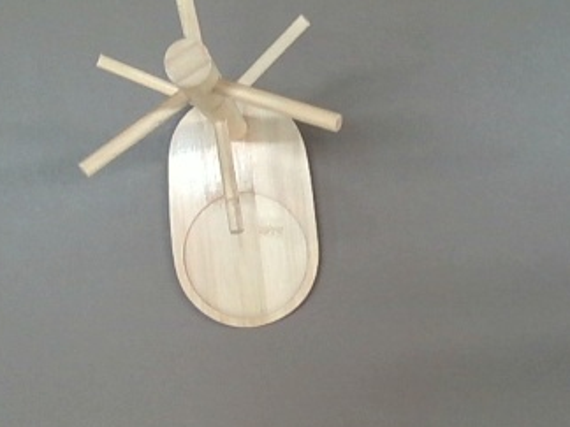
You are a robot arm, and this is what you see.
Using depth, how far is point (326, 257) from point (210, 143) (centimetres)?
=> 15.3
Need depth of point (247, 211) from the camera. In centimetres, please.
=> 64.7
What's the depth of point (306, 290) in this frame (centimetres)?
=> 64.6
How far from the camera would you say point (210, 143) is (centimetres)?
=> 64.7
